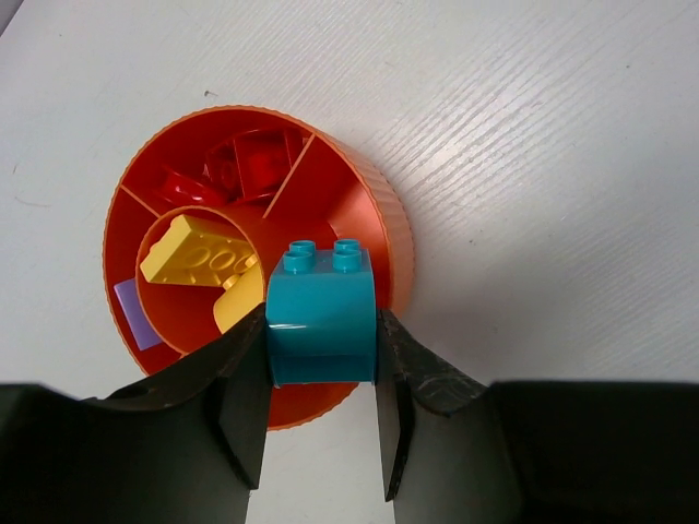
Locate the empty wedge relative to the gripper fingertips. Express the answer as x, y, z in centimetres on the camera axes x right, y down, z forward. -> (0.1, -5.0, 7.4)
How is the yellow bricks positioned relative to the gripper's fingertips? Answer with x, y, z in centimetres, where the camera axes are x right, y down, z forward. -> (-5.6, -2.2, 3.2)
